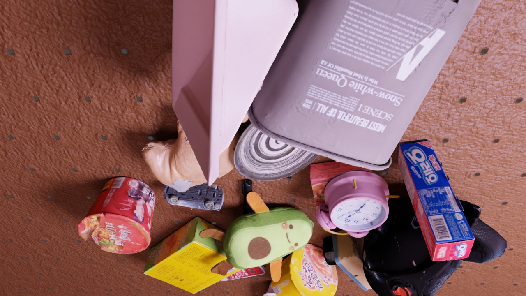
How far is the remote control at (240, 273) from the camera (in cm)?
100.5
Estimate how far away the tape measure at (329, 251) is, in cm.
88.9
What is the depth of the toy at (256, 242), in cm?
79.9
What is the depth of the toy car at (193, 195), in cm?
76.2
